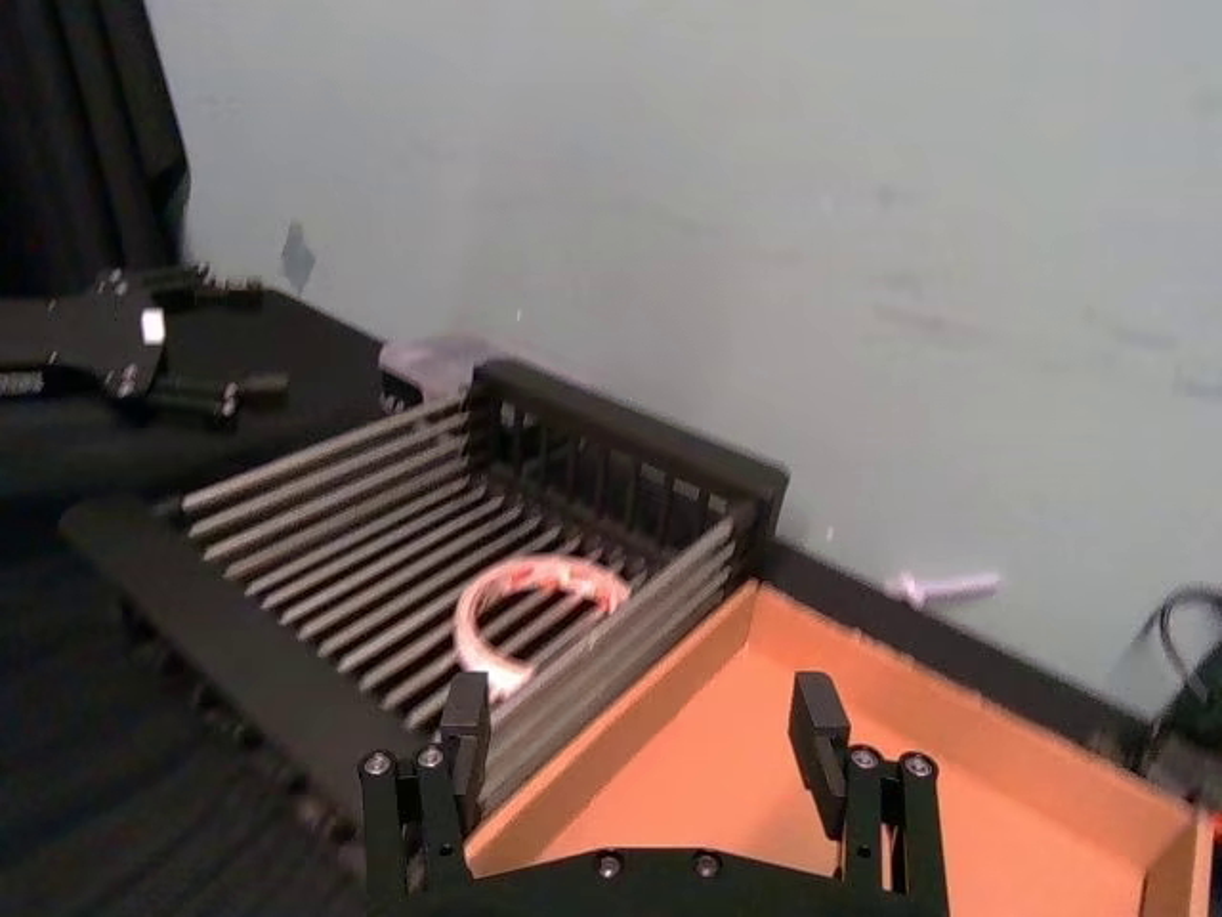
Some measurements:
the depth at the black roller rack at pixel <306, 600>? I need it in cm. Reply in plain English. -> The camera is 38.5 cm from the black roller rack at pixel <306, 600>.
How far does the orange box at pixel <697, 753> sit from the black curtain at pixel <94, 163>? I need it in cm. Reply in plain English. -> I get 101.3 cm.
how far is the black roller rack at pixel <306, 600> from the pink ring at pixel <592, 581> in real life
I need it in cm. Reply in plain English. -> Roughly 14.8 cm.
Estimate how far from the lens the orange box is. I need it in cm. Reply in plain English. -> About 33.4 cm.
